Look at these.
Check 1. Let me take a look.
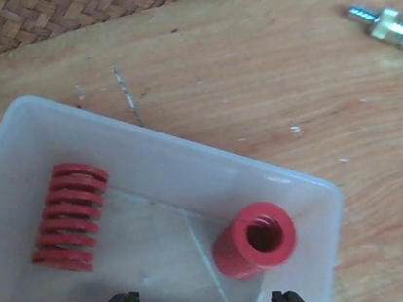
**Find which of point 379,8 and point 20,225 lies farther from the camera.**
point 379,8

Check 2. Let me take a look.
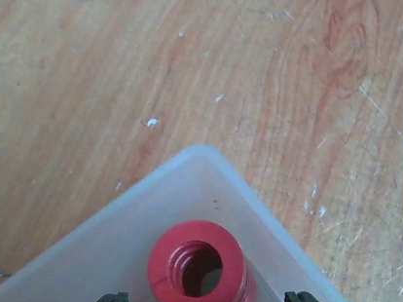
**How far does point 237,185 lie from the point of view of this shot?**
roughly 10.3 centimetres

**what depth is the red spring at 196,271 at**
roughly 12.5 centimetres

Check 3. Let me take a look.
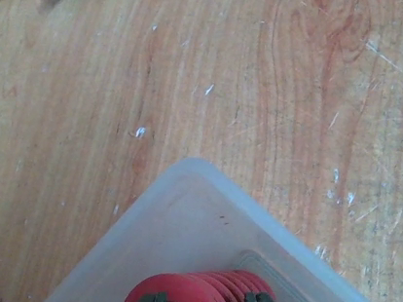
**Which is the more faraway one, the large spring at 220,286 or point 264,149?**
point 264,149

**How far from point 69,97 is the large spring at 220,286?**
roughly 14.4 centimetres

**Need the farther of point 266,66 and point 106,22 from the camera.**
point 106,22

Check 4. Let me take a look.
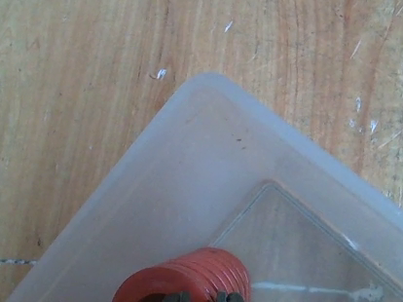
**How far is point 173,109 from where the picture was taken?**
roughly 8.6 centimetres

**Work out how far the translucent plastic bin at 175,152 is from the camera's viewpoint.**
roughly 9.5 centimetres

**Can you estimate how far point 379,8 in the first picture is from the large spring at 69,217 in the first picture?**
roughly 27.9 centimetres

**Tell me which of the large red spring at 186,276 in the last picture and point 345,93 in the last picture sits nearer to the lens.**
the large red spring at 186,276 in the last picture

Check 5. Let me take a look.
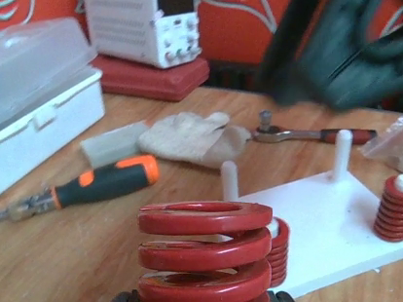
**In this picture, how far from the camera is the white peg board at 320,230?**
roughly 34.2 centimetres

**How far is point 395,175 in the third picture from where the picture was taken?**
roughly 13.7 centimetres

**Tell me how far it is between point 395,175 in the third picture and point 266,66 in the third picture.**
roughly 7.0 centimetres

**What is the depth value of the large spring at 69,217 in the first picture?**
roughly 18.4 centimetres

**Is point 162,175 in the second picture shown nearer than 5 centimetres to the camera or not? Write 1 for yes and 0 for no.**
0

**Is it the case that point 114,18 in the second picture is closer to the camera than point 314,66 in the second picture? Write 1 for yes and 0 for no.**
0

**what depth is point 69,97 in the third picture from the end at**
roughly 20.0 centimetres

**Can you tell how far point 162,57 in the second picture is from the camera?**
roughly 21.8 centimetres

